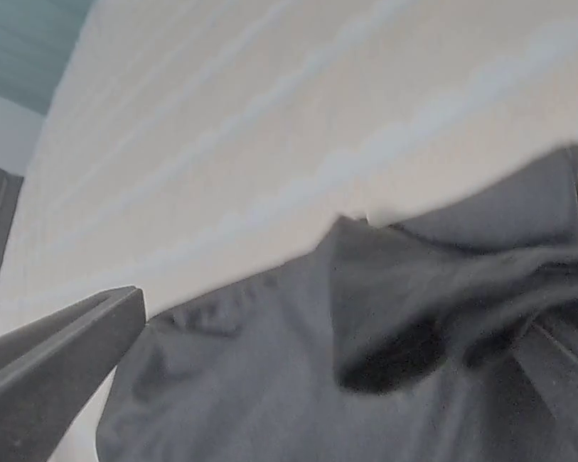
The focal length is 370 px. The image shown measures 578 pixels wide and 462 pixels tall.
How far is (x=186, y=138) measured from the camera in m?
0.30

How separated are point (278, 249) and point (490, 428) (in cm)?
12.9

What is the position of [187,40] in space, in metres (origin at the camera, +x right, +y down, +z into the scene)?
(-0.114, -0.200, 0.354)

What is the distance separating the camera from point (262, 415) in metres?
0.17

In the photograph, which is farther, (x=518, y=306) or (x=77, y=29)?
(x=77, y=29)

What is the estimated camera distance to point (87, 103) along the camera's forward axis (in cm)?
61.2

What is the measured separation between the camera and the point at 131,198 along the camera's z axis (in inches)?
13.94

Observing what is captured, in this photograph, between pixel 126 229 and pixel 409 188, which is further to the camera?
pixel 126 229

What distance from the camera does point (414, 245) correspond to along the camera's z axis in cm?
13.6

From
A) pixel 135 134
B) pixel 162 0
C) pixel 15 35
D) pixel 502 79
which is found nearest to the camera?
pixel 502 79

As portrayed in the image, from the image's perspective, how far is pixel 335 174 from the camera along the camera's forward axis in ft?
0.60

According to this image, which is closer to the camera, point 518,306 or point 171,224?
point 518,306

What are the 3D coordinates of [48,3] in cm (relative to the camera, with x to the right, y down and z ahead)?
(-121.3, -101.2, 137.0)

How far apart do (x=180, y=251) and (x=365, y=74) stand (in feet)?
0.59

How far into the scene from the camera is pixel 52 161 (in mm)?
716

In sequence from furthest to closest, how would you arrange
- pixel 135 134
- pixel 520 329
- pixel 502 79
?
pixel 135 134 > pixel 502 79 > pixel 520 329

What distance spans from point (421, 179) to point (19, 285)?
795 millimetres

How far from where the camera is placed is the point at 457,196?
138 millimetres

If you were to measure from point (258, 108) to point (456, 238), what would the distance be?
16.1 cm

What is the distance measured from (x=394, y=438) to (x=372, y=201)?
0.313 feet

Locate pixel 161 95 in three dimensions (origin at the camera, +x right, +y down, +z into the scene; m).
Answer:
(-0.140, -0.139, 0.365)

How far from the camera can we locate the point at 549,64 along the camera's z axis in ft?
0.37

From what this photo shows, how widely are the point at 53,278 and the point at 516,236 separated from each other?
56.2 centimetres
